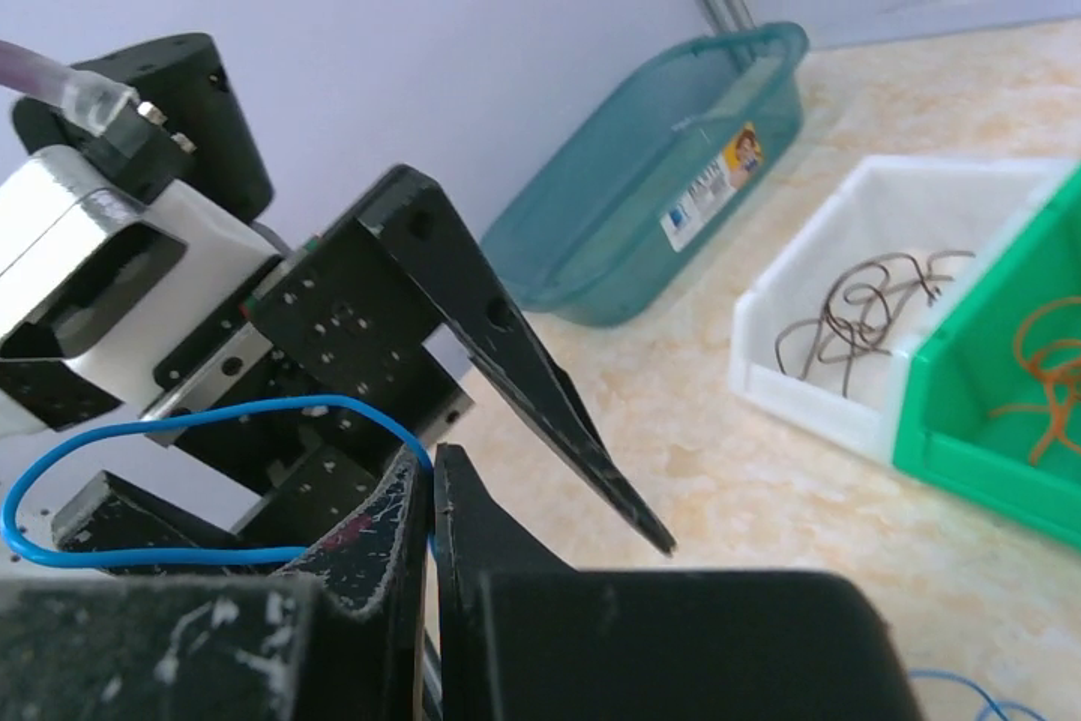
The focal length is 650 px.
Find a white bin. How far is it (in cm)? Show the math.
Position in the image: (916, 206)
Endpoints: (789, 421), (952, 160)
Apparent span = √((952 − 789)² + (421 − 160)²) = 308 px
Real span ≈ 18.5 cm
Distance from the camera = focal length × real span ÷ apparent span = 650 × 18.5 ÷ 308 = 39.0 cm
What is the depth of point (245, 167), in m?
0.223
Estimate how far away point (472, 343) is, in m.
0.179
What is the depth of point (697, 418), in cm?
49.8
